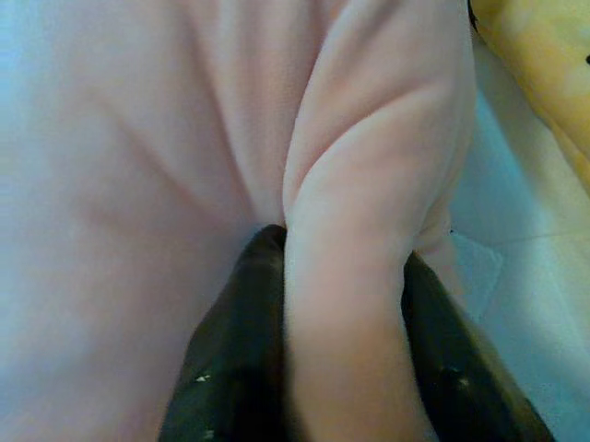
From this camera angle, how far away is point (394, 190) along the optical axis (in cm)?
7.5

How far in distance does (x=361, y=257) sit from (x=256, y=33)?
0.056 metres

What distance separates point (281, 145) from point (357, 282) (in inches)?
1.58

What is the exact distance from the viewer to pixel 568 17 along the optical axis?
119 millimetres

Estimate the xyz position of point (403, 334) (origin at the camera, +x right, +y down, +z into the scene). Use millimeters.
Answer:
(20, 21, 66)

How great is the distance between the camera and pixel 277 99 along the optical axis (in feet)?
0.288

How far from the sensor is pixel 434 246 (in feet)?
0.333

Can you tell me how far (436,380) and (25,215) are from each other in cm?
8.8

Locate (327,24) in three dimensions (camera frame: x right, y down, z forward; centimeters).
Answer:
(0.8, -4.4, 8.3)

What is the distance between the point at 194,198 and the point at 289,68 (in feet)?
0.127

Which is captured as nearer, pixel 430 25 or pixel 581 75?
pixel 430 25

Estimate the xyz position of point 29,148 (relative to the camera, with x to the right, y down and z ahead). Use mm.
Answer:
(-59, -16, 82)

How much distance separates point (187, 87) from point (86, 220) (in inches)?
1.50

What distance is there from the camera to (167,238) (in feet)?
0.292

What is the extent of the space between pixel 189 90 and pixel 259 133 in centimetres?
1.9

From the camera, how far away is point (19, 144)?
0.270 ft

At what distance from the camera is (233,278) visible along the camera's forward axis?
0.248ft

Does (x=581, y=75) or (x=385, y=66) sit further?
(x=581, y=75)

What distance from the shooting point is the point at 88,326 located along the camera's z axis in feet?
0.253

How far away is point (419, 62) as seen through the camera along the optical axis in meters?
0.083

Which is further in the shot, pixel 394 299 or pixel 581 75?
pixel 581 75
